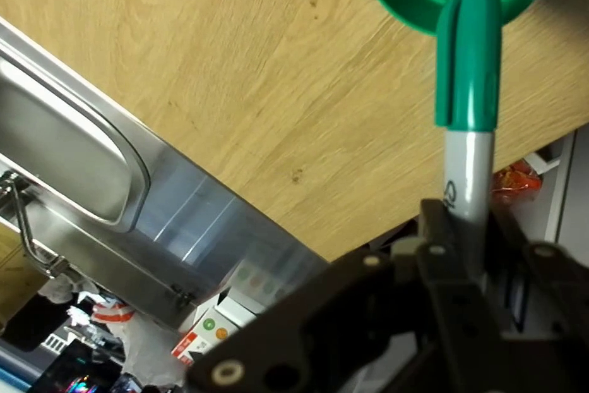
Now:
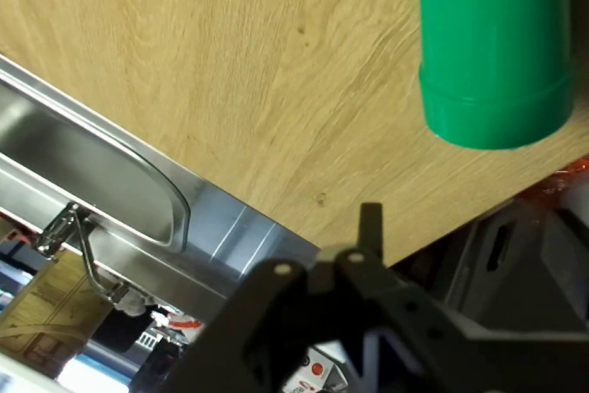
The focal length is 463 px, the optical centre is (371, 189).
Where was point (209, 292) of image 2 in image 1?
[148, 278]
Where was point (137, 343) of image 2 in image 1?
[43, 345]
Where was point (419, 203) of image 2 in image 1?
[394, 183]
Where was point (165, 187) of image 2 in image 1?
[128, 158]
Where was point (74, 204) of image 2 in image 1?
[13, 173]
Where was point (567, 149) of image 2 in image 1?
[537, 136]
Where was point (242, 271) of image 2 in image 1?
[193, 255]
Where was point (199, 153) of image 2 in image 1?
[177, 121]
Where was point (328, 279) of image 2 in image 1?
on the gripper
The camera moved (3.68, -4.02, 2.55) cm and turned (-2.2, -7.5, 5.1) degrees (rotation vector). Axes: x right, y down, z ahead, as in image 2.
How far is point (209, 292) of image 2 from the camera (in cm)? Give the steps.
Match in image 1: (148, 278)
Lens distortion: small
Without the rotation = (148, 278) rotated by (2.2, 7.5, -5.1) degrees = (227, 271)
Disparity in y = 271 - 292 = -21 px
Pixels from centre = 271 - 189 = 82 px
Depth = (focal length × move down - pixels from centre × move ahead) / disparity = (463 × (-4.02) - 82 × 2.55) / (-21) = (-1861.26 - 209.1) / (-21) = -2070.36 / (-21) = 98.6 cm
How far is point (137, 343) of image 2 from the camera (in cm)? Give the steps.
Match in image 1: (43, 345)
Lens distortion: small
Without the rotation = (43, 345) rotated by (2.2, 7.5, -5.1) degrees = (143, 338)
Disparity in x = 143 - 137 = 6 px, too small to triangulate
Estimated depth ≈ 427.5 cm
